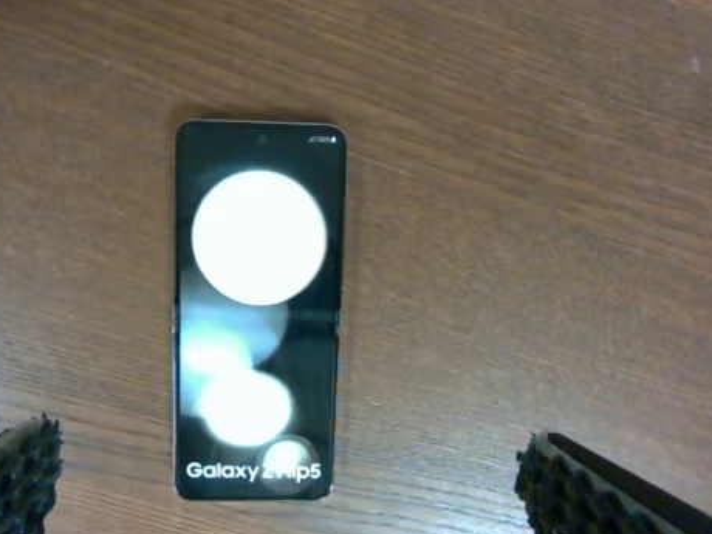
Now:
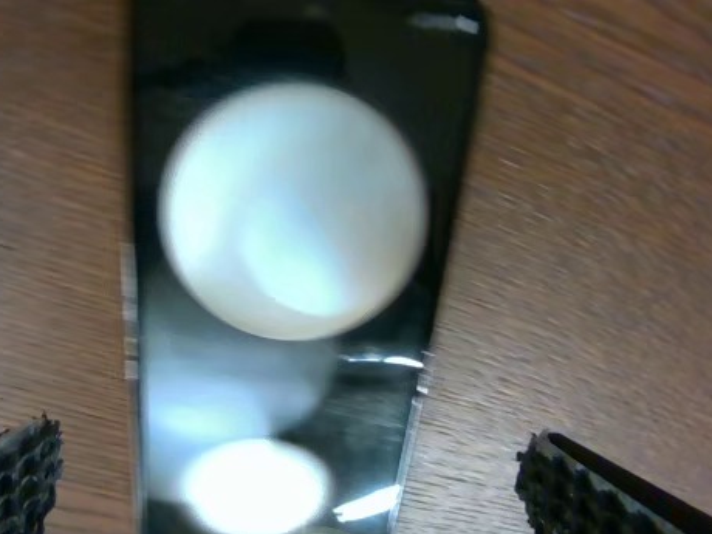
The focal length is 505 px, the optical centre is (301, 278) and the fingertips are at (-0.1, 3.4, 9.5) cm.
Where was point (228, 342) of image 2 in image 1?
[227, 308]
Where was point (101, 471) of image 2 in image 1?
[151, 403]
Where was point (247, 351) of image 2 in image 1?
[237, 313]
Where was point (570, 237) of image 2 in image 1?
[414, 243]
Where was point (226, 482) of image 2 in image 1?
[228, 401]
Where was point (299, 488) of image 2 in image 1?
[273, 404]
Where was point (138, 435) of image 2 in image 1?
[174, 375]
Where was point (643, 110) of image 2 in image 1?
[436, 174]
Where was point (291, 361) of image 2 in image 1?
[263, 319]
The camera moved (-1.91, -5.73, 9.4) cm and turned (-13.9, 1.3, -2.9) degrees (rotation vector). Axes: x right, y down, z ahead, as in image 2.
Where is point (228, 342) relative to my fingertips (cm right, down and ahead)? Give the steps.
Same point in image 1: (227, 308)
Lens distortion: small
With the camera's turn undone = (227, 308) rotated by (13.9, -1.3, 2.9) degrees = (216, 180)
Disparity in y = 180 − 342 = -162 px
Pixels from centre = 180 − 278 = -98 px
Depth = (focal length × move down − pixels from centre × move ahead) ÷ disparity = (505 × (-5.73) − (-98) × 9.4) ÷ (-162) = (-2893.65 − (-921.2)) ÷ (-162) = -1972.45 ÷ (-162) = 12.2 cm
Right of the camera = (x − centre x) × depth ÷ focal length = (228 − 301) × 12.2 ÷ 505 = -1.8 cm
Down from the camera = (y − centre y) × depth ÷ focal length = (342 − 278) × 12.2 ÷ 505 = 1.5 cm
Offset = (right, down, depth) − fingertips = (-1.8, 1.5, 12.2) − (-0.1, 3.4, 9.5) = (-1.7, -1.9, 2.7) cm
Between the fingers? no
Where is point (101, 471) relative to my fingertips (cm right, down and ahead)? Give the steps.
Same point in image 1: (151, 403)
Lens distortion: small
With the camera's turn undone = (151, 403) rotated by (13.9, -1.3, 2.9) degrees = (140, 271)
Disparity in y = 271 − 471 = -200 px
Pixels from centre = 271 − 278 = -7 px
Depth = (focal length × move down − pixels from centre × move ahead) ÷ disparity = (505 × (-5.73) − (-7) × 9.4) ÷ (-200) = (-2893.65 − (-65.8)) ÷ (-200) = -2827.85 ÷ (-200) = 14.1 cm
Right of the camera = (x − centre x) × depth ÷ focal length = (101 − 301) × 14.1 ÷ 505 = -5.6 cm
Down from the camera = (y − centre y) × depth ÷ focal length = (471 − 278) × 14.1 ÷ 505 = 5.4 cm
Offset = (right, down, depth) − fingertips = (-5.6, 5.4, 14.1) − (-0.1, 3.4, 9.5) = (-5.5, 2.0, 4.6) cm
Between the fingers? no
